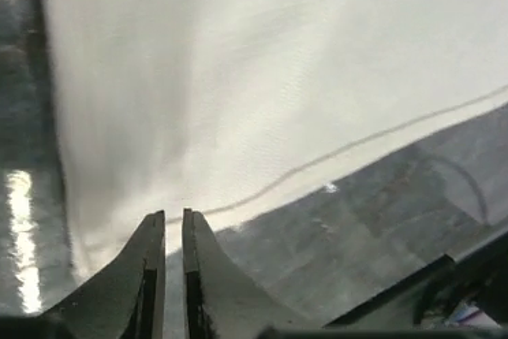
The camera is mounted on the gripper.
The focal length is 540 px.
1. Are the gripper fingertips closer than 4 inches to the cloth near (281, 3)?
Yes
